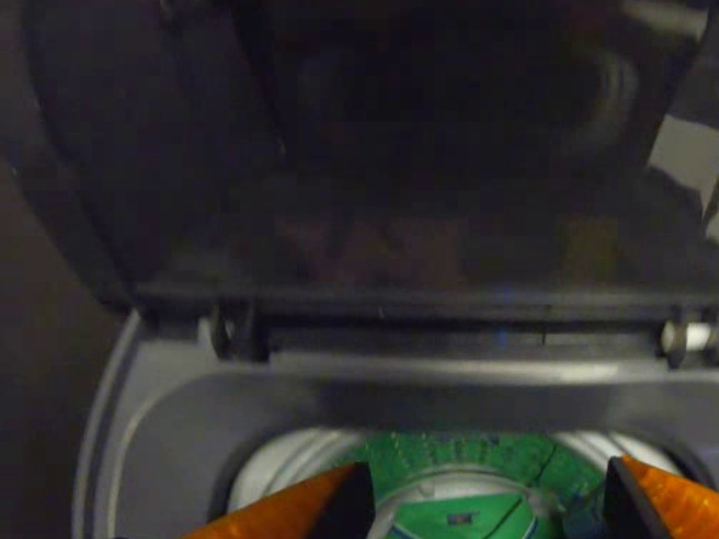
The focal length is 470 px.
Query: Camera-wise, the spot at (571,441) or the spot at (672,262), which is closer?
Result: spot at (672,262)
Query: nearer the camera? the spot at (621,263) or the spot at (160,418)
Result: spot at (621,263)
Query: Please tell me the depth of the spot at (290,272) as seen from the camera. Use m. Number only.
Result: 0.229
